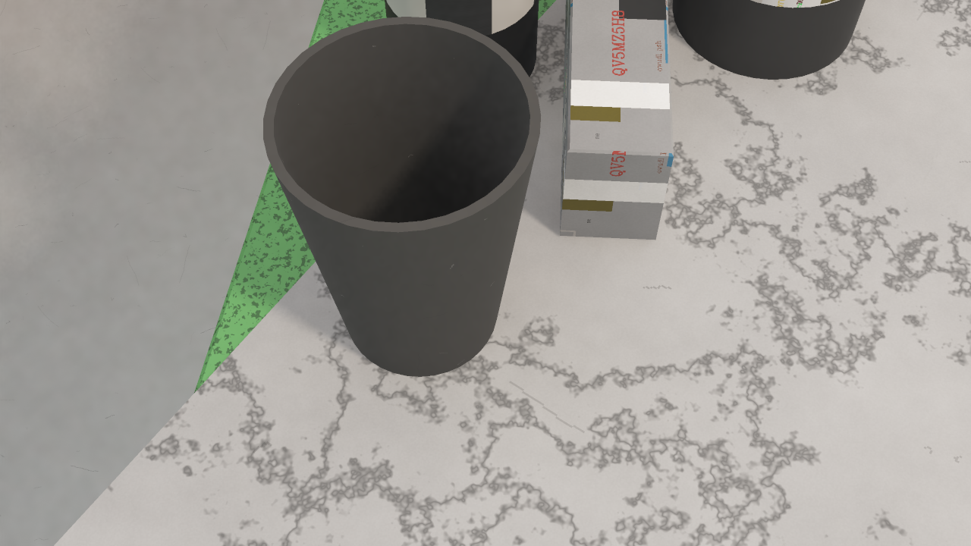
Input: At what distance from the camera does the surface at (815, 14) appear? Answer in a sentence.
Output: That's 17.2 inches.
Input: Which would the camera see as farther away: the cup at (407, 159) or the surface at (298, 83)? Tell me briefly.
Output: the cup at (407, 159)
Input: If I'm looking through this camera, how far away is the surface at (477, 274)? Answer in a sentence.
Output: It's 13.3 inches away.
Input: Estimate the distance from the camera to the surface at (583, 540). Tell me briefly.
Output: About 14.3 inches.
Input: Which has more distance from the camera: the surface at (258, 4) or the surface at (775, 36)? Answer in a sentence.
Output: The surface at (258, 4) is more distant.
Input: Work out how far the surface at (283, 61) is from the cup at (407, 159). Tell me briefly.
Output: Just about 39.2 inches.
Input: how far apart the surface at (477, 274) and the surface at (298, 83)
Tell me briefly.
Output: Best guess: 3.0 inches.
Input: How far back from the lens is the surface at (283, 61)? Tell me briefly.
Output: Looks like 52.5 inches.
